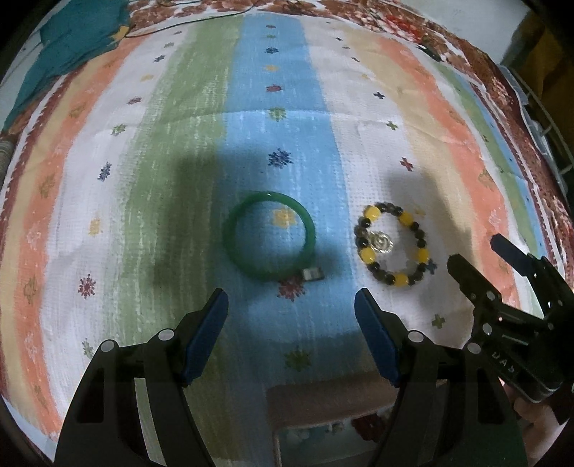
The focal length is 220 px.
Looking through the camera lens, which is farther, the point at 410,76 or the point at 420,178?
the point at 410,76

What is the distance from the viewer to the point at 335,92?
23.7cm

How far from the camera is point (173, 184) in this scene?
0.17 meters

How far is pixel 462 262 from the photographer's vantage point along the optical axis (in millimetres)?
120

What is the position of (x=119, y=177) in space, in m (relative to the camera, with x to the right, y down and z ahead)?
(-0.170, -0.059, 0.164)

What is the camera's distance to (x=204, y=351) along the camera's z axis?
0.08 meters

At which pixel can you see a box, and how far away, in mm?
(330,406), 136 mm

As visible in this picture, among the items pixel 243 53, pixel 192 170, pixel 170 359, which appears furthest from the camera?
pixel 243 53

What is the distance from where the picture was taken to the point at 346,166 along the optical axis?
0.20 m

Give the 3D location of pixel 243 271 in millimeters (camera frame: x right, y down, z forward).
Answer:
(-36, 26, 164)

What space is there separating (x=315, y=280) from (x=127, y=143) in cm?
24.0

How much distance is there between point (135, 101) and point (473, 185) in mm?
486

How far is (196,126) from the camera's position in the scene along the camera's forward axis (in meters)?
0.20

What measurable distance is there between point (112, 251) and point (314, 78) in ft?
1.02

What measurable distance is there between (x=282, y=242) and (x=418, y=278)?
0.13m

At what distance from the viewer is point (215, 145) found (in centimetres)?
19.2

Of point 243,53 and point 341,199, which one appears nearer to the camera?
point 341,199

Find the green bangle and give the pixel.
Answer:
[268,240]

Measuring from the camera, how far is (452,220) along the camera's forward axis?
21.0 cm
